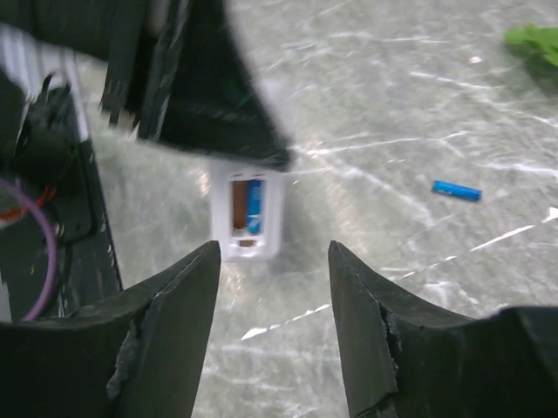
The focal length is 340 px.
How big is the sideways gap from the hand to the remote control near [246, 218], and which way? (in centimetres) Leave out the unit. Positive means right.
-2

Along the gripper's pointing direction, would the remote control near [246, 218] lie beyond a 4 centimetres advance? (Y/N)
Y.

